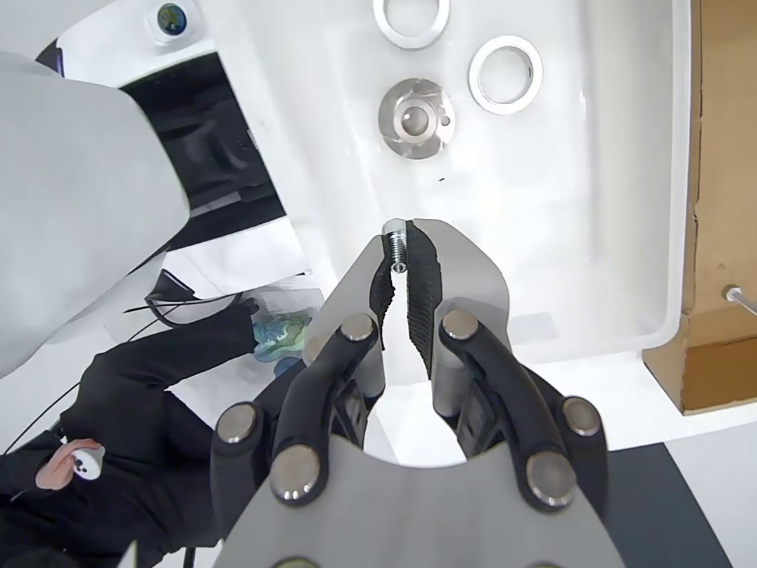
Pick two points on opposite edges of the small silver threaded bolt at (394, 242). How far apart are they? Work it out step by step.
Physical span ≈ 2.0 cm
Opposite edges: (393, 219), (396, 273)
Span in the image = √((396 − 393)² + (273 − 219)²) = 54 px
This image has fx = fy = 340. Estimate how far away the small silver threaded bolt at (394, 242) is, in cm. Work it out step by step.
Depth = focal length × physical span / span in the image = 340 × 2.0 / 54 = 12.6 cm
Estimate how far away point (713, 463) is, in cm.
145.8
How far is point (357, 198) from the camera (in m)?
0.28
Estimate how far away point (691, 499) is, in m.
0.78
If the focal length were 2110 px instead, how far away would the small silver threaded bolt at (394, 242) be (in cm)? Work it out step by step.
Depth = focal length × physical span / span in the image = 2110 × 2.0 / 54 = 78.1 cm
